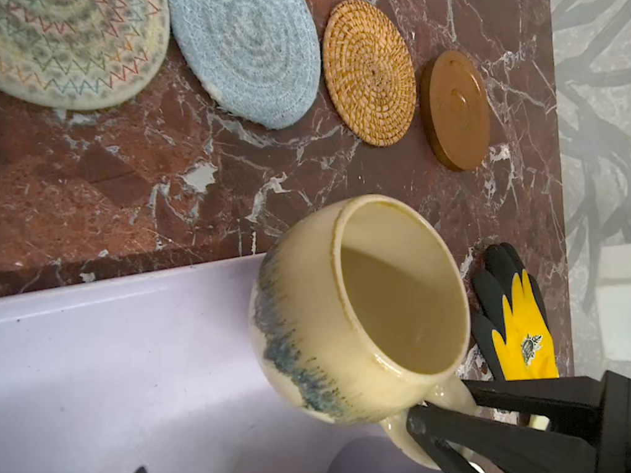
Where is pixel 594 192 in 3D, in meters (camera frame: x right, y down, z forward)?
(0.441, -0.063, 0.634)

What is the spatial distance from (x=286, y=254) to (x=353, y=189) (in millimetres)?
152

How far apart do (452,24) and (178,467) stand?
0.44 metres

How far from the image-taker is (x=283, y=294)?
0.18m

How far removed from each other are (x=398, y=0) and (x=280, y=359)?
32.6 cm

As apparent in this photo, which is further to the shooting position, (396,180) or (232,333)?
(396,180)

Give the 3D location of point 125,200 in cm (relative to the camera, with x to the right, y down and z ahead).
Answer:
(-9.7, -1.7, 22.2)

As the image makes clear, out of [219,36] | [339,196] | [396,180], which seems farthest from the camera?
[396,180]

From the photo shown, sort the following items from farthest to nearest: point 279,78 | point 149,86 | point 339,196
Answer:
point 339,196, point 279,78, point 149,86

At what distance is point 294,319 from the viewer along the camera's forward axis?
0.17 metres

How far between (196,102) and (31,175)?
92mm

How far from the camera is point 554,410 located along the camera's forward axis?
6.94 inches

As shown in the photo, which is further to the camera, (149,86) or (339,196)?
(339,196)

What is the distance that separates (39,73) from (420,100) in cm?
29.6

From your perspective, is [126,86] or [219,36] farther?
[219,36]

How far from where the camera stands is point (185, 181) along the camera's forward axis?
0.24 metres

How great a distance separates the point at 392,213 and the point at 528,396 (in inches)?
4.04

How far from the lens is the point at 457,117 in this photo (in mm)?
410

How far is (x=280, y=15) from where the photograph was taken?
0.29 meters

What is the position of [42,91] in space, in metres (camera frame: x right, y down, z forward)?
(-0.121, -0.060, 0.198)

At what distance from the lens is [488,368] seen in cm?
43.5

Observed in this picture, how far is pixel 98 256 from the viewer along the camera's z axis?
212mm

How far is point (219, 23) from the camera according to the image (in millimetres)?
257
